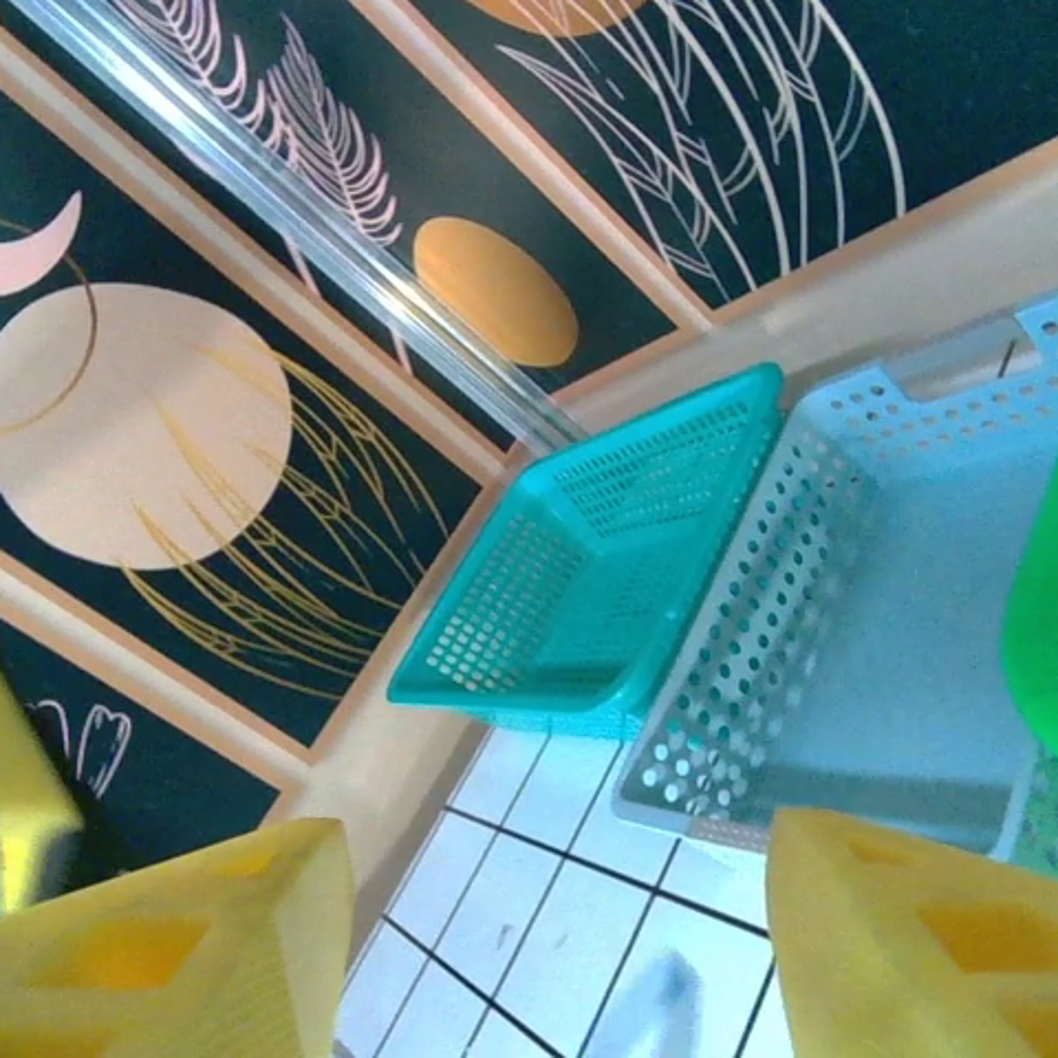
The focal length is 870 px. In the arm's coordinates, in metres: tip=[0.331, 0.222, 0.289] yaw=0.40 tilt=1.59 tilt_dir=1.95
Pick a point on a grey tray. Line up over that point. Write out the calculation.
Grey tray: pixel (867, 664)
Where the gripper would land: below the picture
Error right in the picture ≈ -0.016 m
Error up in the picture ≈ 0.327 m
Picture right, in the arm's axes = (cos(yaw), sin(yaw)) = (cos(0.40), sin(0.40)) = (0.921, 0.389)
Picture up, in the arm's axes = (-sin(yaw), cos(yaw)) = (-0.389, 0.921)
Move = error right · picture right + error up · picture up = -0.016 · (0.921, 0.389) + 0.327 · (-0.389, 0.921) = (-0.142, 0.295) m
Target = tip + move = (0.331, 0.222) + (-0.142, 0.295) = (0.189, 0.517) m
Length of the move = √((-0.142)² + 0.295²) = 0.327 m
Lined up before the move (within 0.02 m)? 0.327 ≥ 0.02, so no
